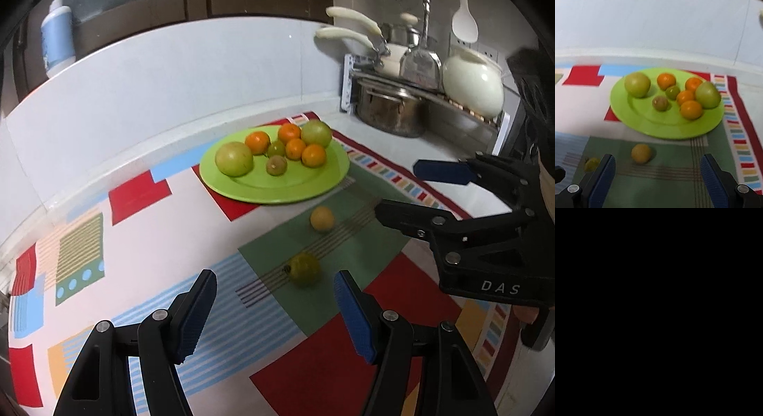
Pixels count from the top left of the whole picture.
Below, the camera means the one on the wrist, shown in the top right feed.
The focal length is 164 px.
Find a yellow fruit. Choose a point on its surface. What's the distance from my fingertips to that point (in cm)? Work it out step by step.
Where the fingertips would meet: pixel (659, 156), depth ~ 12.9 cm
Yellow fruit: pixel (641, 154), depth ~ 20.5 cm
Ahead = object depth - fingertip depth = 20.5 - 12.9 = 7.6 cm
Right of the fingertips ~ -2.3 cm
Down from the fingertips ~ 1.8 cm
Total distance = sqrt(ahead**2 + right**2 + down**2) = sqrt(7.6**2 + (-2.3)**2 + 1.8**2) = 8.1 cm
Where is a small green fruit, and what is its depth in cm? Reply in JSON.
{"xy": [591, 163], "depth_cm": 18.1}
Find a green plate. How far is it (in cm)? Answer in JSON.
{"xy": [655, 126], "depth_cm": 25.3}
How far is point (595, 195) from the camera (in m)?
0.076
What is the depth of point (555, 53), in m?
0.400
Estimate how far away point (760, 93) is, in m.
0.396
